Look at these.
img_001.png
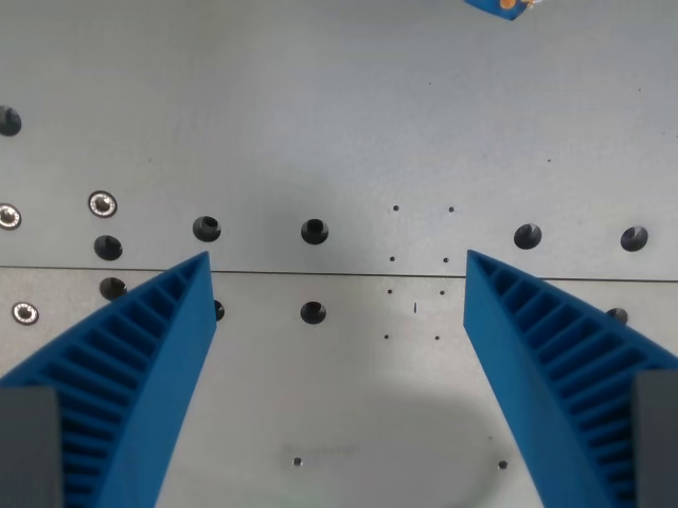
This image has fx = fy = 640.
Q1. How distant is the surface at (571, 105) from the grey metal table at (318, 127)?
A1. I'd say 153 mm.

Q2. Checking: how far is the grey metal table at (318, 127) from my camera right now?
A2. Somewhere near 391 mm.

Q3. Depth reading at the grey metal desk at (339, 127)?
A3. 391 mm, roughly.

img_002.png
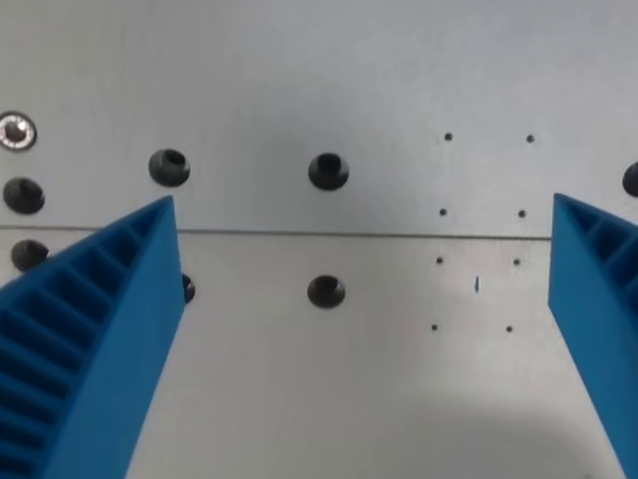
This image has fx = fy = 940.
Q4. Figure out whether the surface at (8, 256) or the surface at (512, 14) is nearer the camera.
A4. The surface at (512, 14) is closest.

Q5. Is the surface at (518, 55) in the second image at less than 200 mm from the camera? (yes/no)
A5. No.

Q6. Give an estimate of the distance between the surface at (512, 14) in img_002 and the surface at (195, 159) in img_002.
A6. approx 150 mm

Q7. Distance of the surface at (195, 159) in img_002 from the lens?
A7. I'd say 419 mm.

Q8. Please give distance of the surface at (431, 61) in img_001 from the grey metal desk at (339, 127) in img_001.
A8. Somewhere around 66 mm.

